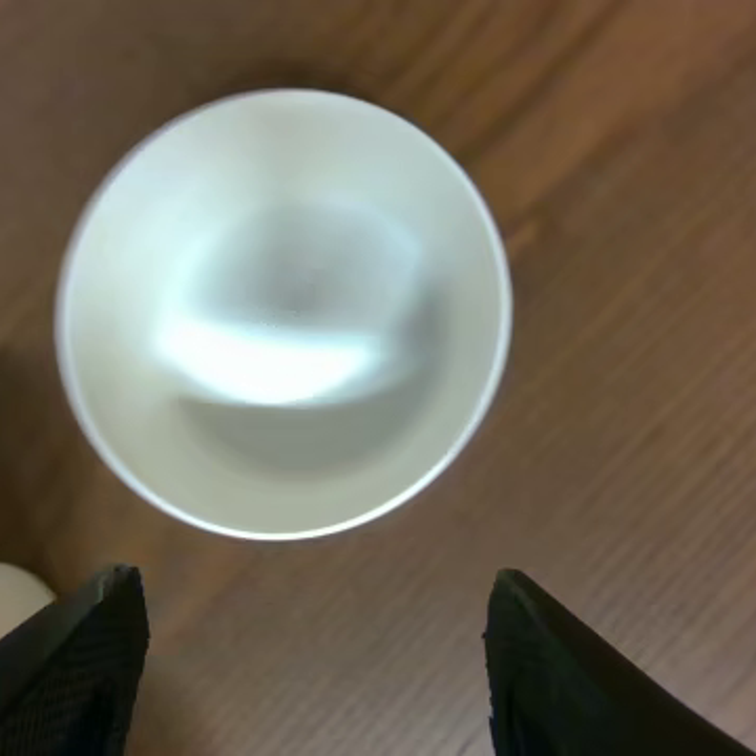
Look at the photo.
Say whether the white bowl located at column 286, row 303 is less than 0.2 m from the pincer tips.
yes
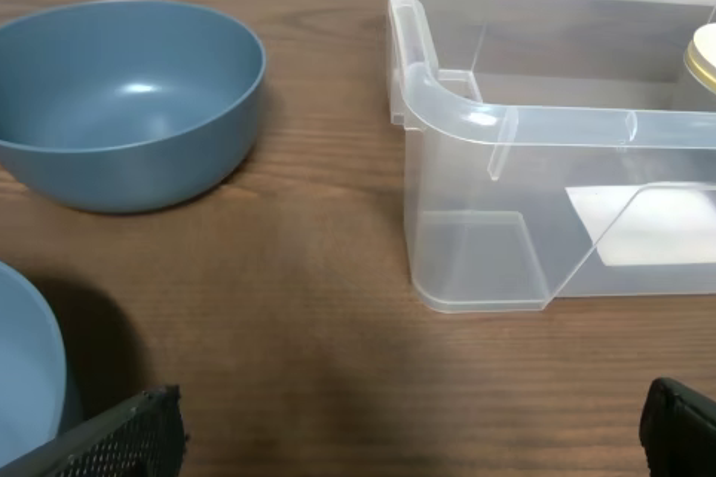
Say whether the container located at column 566, row 177 is less than 0.06 m from the pincer tips.
no
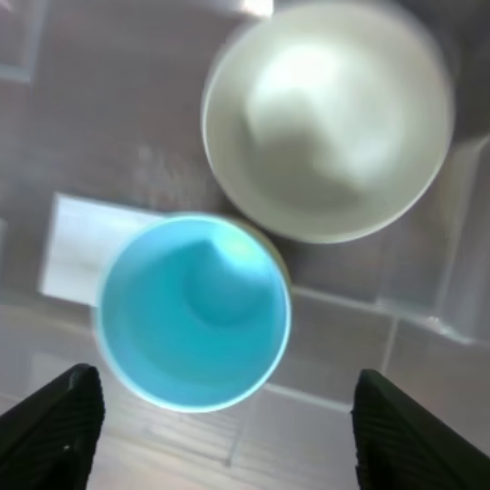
Say whether the blue bowl located at column 193, row 294 is less than 0.11 m from the pincer tips.
no
